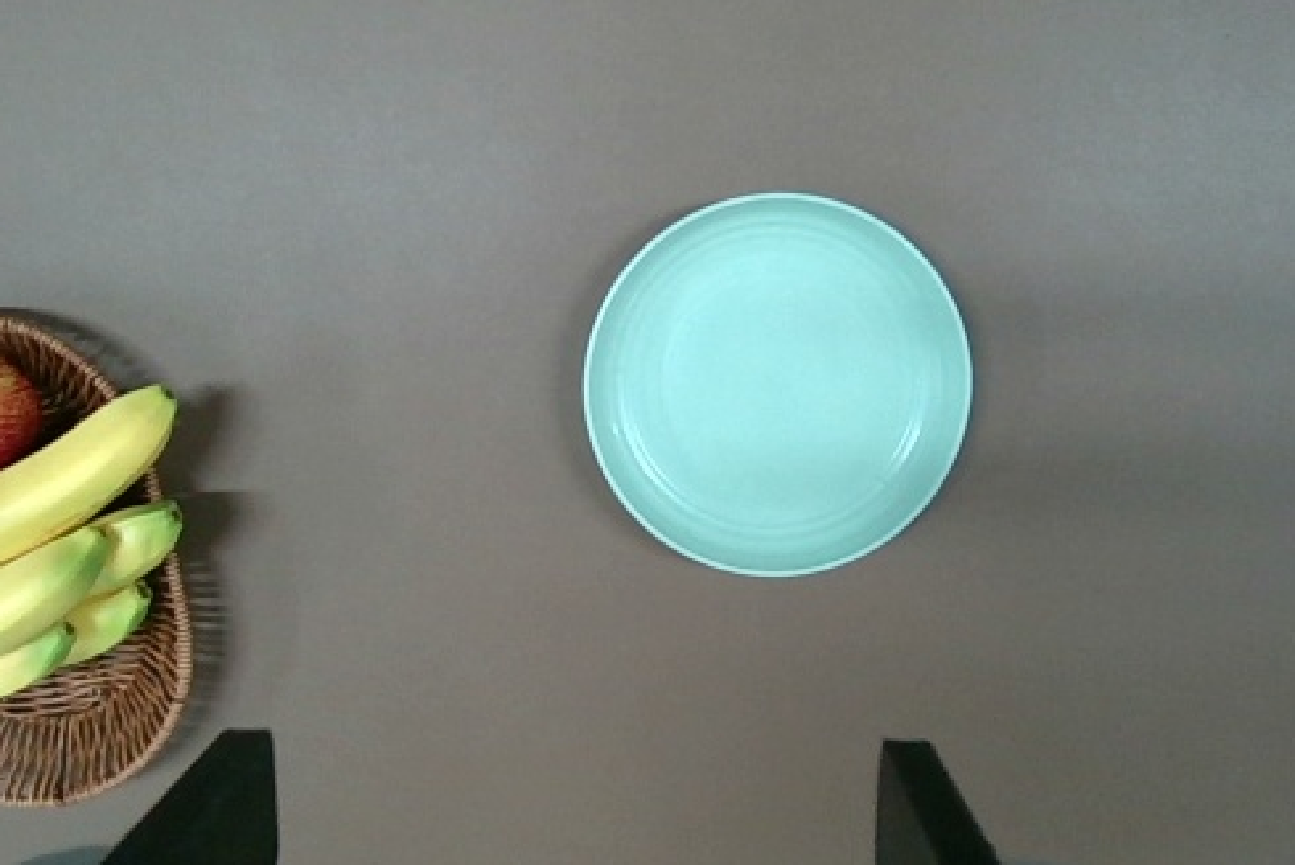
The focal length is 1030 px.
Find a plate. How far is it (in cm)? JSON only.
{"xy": [778, 379], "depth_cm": 54.6}
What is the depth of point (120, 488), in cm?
50.7
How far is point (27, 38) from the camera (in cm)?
52.8
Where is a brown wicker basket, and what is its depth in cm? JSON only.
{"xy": [85, 728], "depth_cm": 58.0}
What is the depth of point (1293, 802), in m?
0.584
